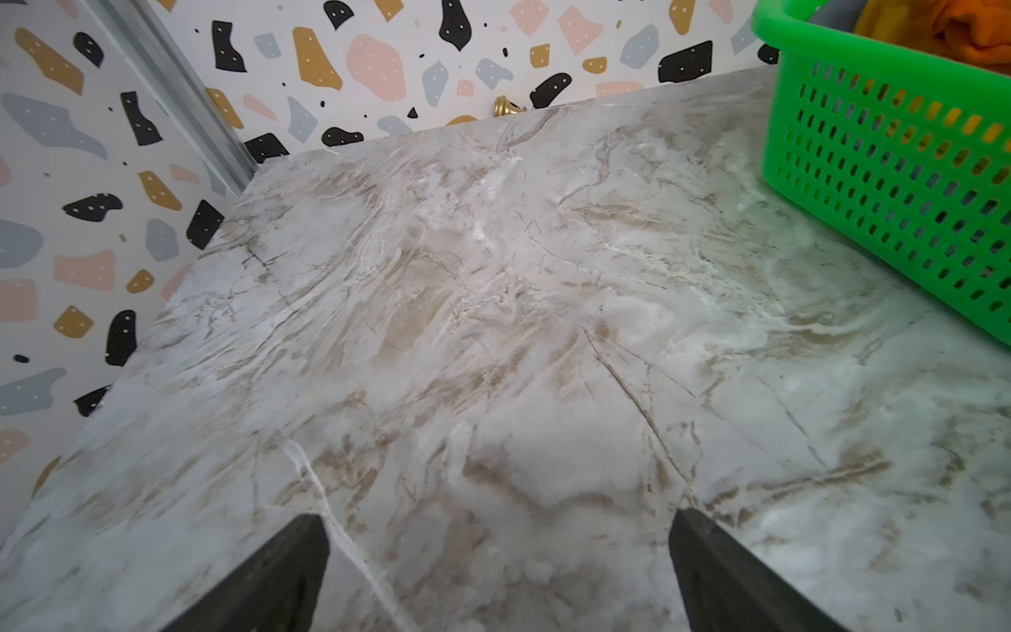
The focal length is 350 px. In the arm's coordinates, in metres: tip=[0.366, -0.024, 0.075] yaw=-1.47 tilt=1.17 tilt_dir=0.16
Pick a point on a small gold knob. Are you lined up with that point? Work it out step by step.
Small gold knob: at (503, 106)
Going straight down, the gripper lands at: (522, 565)
Gap right in the picture ≈ -0.003 m
Gap up in the picture ≈ 0.401 m
Picture right, in the arm's axes = (cos(yaw), sin(yaw)) = (cos(-1.47), sin(-1.47)) = (0.101, -0.995)
Picture up, in the arm's axes = (-sin(yaw), cos(yaw)) = (0.995, 0.101)
Move = gap right × picture right + gap up × picture up = -0.003 × (0.101, -0.995) + 0.401 × (0.995, 0.101) = (0.399, 0.043) m
Target = tip + move = (0.366, -0.024) + (0.399, 0.043) = (0.765, 0.019) m
Distance to move = √(0.399² + 0.043²) = 0.401 m
Lined up (within 0.02 m)? 0.401 ≥ 0.02, so no
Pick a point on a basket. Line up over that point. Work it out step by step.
Basket: at (890, 139)
Going straight down, the gripper lands at: (522, 565)
Gap right in the picture ≈ 0.188 m
Gap up in the picture ≈ 0.149 m
Picture right, in the arm's axes = (cos(yaw), sin(yaw)) = (cos(-1.47), sin(-1.47)) = (0.101, -0.995)
Picture up, in the arm's axes = (-sin(yaw), cos(yaw)) = (0.995, 0.101)
Move = gap right × picture right + gap up × picture up = 0.188 × (0.101, -0.995) + 0.149 × (0.995, 0.101) = (0.167, -0.172) m
Target = tip + move = (0.366, -0.024) + (0.167, -0.172) = (0.533, -0.196) m
Distance to move = √(0.167² + (-0.172)²) = 0.240 m
Lined up to begin with (within 0.02 m)? 0.240 ≥ 0.02, so no
